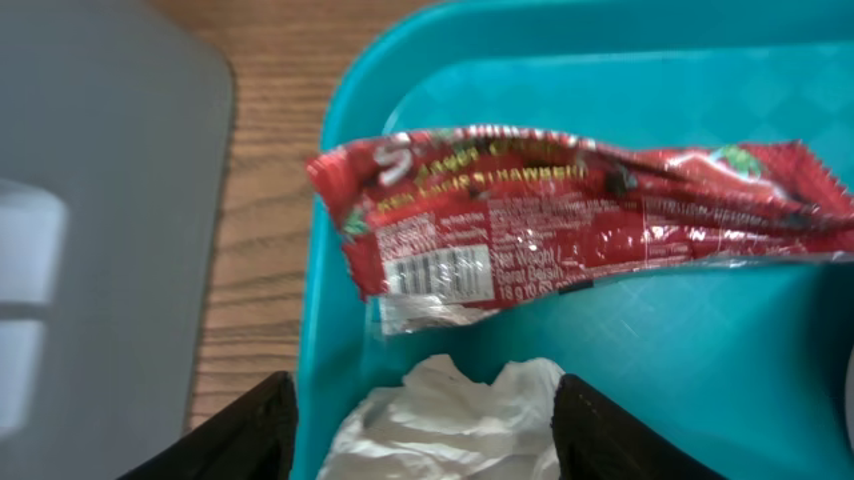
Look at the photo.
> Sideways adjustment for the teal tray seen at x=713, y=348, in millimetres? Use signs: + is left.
-85
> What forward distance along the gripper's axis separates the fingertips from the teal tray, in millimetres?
30
